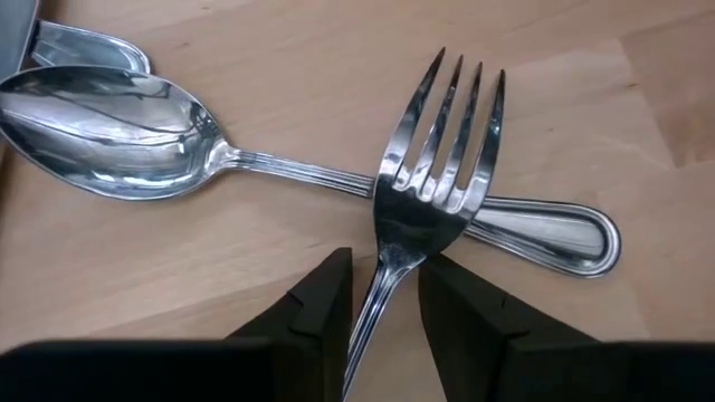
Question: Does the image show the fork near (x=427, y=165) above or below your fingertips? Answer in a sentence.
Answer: In the image, the fork near (x=427, y=165) is above the fingertips.

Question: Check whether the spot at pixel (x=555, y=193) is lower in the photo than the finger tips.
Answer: No.

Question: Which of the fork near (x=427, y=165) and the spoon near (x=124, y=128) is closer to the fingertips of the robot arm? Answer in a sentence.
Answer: Of the fork near (x=427, y=165) and the spoon near (x=124, y=128), the manipulator's fingertips sit nearer to the fork.

